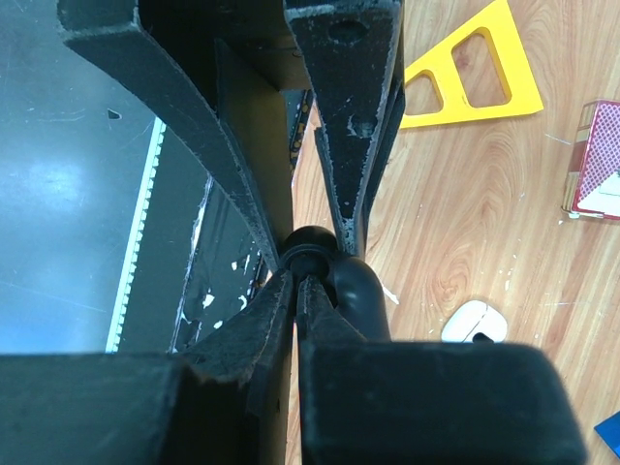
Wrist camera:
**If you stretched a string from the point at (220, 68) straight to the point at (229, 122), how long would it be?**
~0.014 m.

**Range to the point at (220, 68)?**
~0.111 m.

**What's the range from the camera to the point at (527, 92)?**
~0.333 m.

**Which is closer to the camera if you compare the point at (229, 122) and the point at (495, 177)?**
The point at (229, 122).

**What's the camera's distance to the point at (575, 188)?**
~0.334 m.

